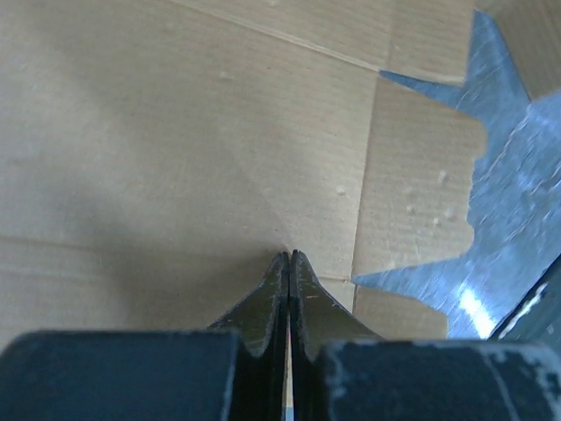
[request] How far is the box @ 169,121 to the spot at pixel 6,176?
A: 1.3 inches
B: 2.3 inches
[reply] B
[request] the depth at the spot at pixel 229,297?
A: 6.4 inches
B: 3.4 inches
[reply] A
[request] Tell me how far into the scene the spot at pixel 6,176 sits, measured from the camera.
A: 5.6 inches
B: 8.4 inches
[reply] A
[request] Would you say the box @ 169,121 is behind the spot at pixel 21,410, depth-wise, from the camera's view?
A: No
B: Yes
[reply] B
